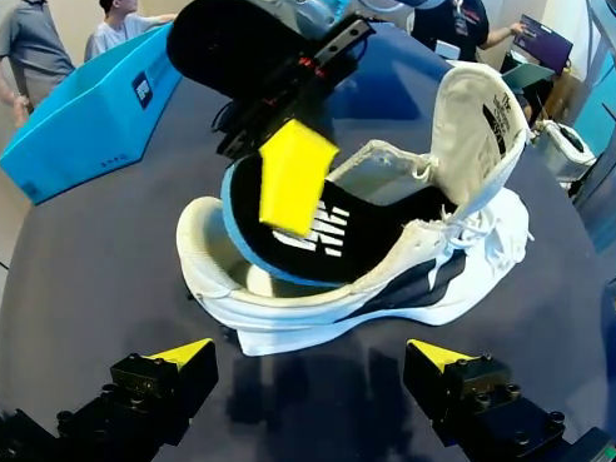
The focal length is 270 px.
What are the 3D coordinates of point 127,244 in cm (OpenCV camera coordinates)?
(-20.4, 1.3, 24.8)

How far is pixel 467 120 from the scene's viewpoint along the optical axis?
113mm

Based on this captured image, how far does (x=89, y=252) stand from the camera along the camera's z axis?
0.805 feet

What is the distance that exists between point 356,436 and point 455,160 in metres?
0.199

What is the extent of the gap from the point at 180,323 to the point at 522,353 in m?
0.316

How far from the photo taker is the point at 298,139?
0.096 meters

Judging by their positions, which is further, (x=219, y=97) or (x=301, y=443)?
(x=219, y=97)

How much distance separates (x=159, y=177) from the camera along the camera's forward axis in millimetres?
301

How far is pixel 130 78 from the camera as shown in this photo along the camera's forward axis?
0.279m

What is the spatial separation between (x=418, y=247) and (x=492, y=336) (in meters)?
0.156

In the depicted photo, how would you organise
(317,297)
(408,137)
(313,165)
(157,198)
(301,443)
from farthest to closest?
(408,137), (157,198), (301,443), (317,297), (313,165)

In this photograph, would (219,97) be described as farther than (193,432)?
Yes

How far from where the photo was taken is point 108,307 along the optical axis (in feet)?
0.683

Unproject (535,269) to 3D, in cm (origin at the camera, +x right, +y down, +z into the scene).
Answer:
(25.1, 3.9, 21.0)

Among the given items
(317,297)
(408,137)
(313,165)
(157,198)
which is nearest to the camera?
(313,165)

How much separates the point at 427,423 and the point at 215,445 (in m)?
0.166

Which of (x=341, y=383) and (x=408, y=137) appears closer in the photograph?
(x=341, y=383)

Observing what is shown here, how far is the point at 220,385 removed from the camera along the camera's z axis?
0.174 metres

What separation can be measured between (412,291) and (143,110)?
0.433m

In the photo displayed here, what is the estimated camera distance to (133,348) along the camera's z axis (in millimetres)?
187

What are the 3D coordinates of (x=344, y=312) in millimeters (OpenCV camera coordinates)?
(20, 43, 136)

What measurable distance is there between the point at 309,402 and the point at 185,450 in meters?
0.114

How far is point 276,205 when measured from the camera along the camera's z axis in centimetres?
9.4
